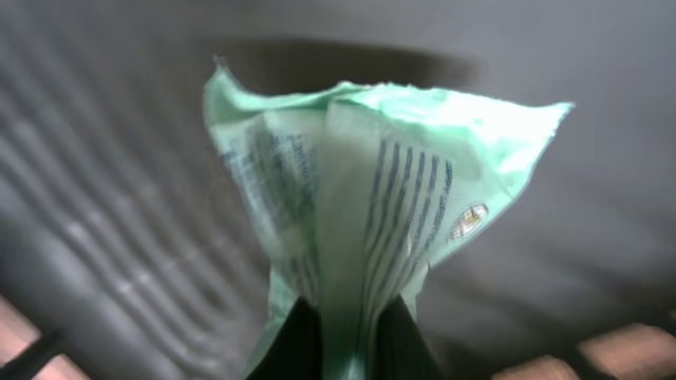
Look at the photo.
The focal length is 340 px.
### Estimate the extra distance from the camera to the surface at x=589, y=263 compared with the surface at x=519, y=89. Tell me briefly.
About 0.9 inches.

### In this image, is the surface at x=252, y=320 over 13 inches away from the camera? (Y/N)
N.

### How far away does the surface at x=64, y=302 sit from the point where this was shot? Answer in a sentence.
It's about 5.4 inches away.

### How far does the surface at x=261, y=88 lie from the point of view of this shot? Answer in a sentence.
Its depth is about 4.5 inches.

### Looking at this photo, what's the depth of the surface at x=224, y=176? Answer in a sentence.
Its depth is about 4.9 inches.

